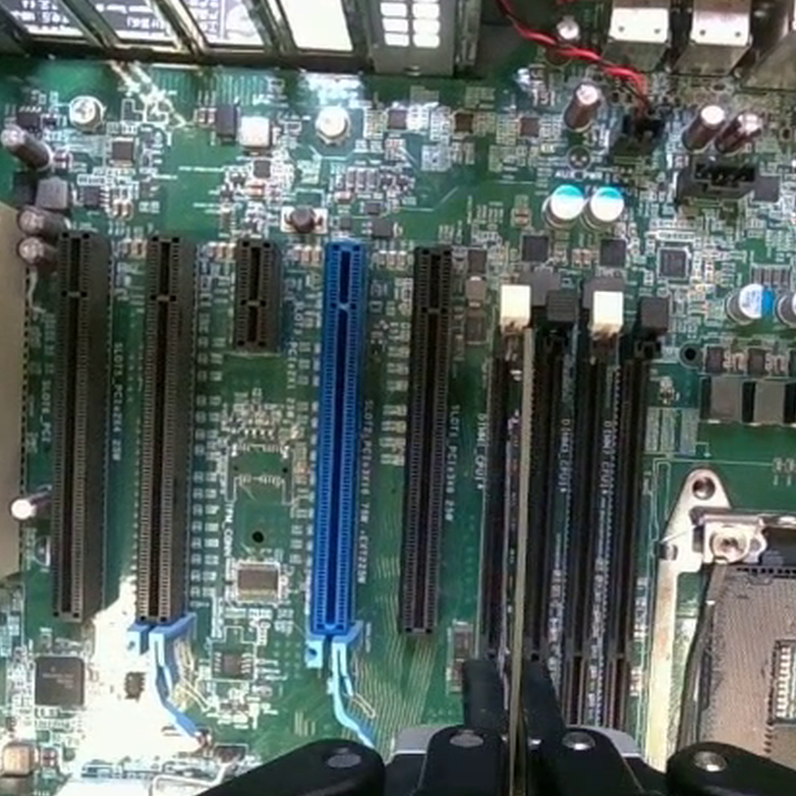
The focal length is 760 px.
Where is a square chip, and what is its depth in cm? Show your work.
Location: (58, 673)
Edges: (58, 655), (58, 706)
Apparent size = 706 - 655 = 51 px
True size ≈ 1.2 cm
Depth = focal length × true size / apparent size = 760 × 1.2 / 51 = 17.9 cm
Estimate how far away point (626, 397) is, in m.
0.180
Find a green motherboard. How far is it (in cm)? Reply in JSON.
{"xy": [85, 731], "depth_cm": 18.5}
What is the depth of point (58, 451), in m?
0.174
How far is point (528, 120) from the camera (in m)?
0.181
